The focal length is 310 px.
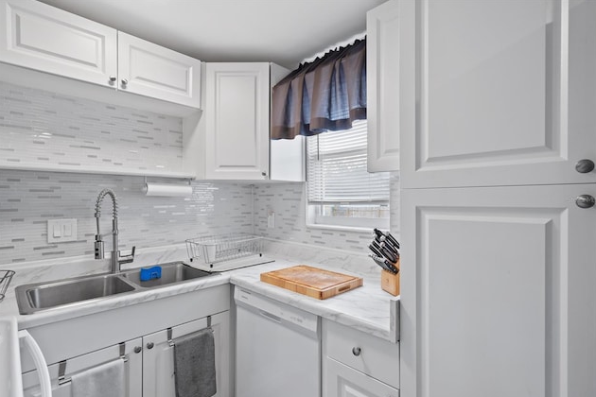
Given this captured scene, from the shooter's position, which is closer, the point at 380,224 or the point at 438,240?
the point at 438,240

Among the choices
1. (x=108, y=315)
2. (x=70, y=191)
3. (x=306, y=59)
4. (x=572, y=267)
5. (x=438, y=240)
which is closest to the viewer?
(x=572, y=267)

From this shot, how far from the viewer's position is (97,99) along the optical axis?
74.6 inches

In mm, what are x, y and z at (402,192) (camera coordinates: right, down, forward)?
(380, -22, 1128)

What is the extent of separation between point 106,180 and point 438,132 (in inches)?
75.6

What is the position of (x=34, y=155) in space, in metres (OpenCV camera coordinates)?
(-1.45, -0.24, 1.71)

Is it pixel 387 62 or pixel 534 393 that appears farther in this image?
pixel 387 62

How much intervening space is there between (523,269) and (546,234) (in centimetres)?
11

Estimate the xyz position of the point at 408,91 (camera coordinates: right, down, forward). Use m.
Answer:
(0.39, -0.38, 1.09)

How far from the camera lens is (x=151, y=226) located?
215 centimetres

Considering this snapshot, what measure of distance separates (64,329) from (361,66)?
6.11 ft

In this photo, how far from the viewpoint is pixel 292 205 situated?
238 cm

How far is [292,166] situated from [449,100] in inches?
52.7

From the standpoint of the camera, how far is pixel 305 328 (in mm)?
1425

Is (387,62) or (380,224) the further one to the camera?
(380,224)

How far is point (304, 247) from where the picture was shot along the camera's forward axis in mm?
2259

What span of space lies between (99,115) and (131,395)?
1599mm

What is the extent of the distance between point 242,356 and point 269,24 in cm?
191

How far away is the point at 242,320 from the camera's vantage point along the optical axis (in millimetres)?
1786

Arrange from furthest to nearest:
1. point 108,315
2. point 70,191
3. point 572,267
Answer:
point 70,191 > point 108,315 > point 572,267

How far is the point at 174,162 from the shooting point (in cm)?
227

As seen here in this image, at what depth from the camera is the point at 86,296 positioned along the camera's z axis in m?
1.76

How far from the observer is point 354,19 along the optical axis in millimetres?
1704
